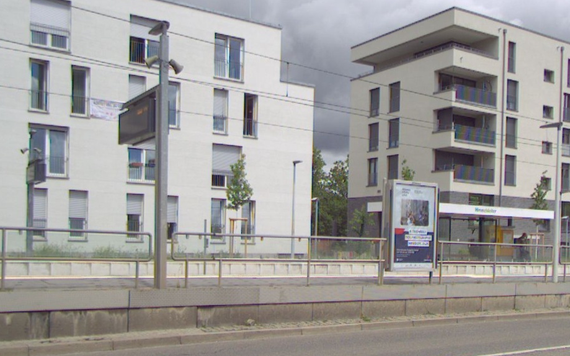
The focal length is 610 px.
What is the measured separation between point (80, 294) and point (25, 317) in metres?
0.84

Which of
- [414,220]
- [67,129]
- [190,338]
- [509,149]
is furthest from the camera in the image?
[509,149]

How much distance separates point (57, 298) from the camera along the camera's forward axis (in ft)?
29.6

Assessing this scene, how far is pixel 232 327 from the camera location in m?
10.0

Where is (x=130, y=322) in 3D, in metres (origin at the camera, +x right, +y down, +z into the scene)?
(-2.47, 2.22, 9.56)

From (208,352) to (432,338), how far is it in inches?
149

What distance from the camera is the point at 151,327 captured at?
31.3 ft

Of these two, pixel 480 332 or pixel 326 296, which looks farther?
pixel 326 296

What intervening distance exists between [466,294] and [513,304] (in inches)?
59.0

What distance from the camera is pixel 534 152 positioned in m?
50.9

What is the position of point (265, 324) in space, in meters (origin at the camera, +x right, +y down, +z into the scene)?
(-0.35, 2.42, 10.32)

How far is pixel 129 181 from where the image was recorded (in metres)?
32.3

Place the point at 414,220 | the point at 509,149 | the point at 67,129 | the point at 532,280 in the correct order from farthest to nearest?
the point at 509,149
the point at 67,129
the point at 532,280
the point at 414,220

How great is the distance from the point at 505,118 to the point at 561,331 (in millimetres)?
41028

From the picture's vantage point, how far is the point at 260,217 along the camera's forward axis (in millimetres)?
36567

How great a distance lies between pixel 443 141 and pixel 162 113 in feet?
125

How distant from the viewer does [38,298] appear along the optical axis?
8.84m

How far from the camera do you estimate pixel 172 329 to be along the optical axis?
9484 mm

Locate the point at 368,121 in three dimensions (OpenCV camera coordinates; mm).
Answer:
(7227, -4582, 53741)

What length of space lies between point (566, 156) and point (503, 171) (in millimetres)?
8255

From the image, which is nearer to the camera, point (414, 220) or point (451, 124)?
point (414, 220)

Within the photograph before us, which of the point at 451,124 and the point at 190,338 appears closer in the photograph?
the point at 190,338

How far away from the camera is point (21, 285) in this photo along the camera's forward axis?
28.6ft
